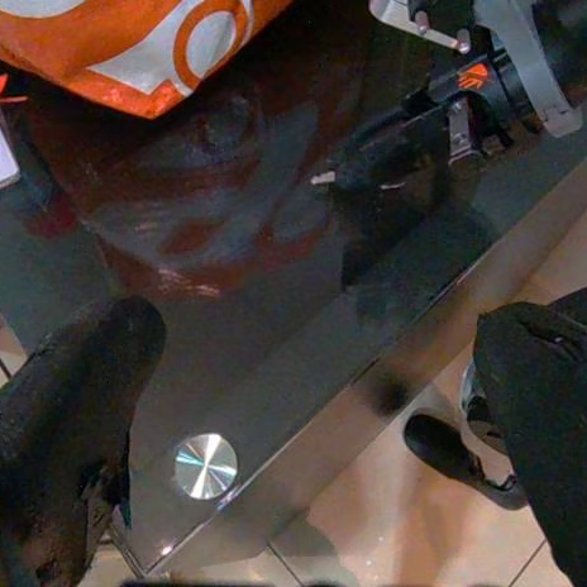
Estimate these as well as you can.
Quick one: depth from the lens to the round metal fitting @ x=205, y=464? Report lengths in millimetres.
215
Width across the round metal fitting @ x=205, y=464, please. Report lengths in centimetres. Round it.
3
